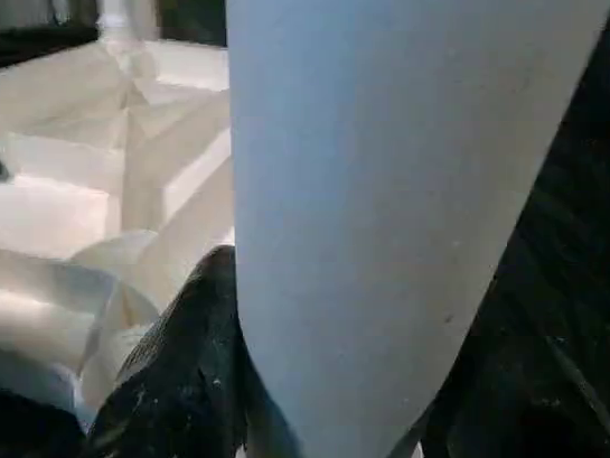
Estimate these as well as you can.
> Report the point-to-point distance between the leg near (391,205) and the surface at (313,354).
About 27 mm
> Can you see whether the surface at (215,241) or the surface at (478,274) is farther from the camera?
The surface at (215,241)
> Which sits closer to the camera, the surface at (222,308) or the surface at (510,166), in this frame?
The surface at (510,166)
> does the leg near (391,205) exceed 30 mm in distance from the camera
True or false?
True
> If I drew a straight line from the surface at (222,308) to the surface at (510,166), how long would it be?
About 49 mm
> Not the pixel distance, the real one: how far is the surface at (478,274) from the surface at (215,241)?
About 227 mm
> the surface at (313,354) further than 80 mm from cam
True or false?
False
